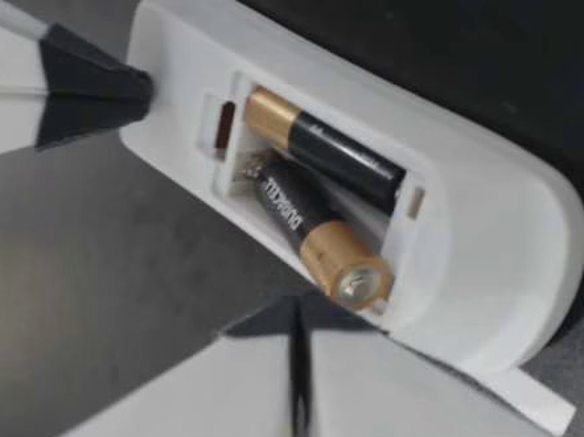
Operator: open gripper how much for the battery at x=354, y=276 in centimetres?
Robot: Around 1.3 centimetres.
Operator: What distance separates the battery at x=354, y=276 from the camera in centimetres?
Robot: Around 17.1 centimetres.
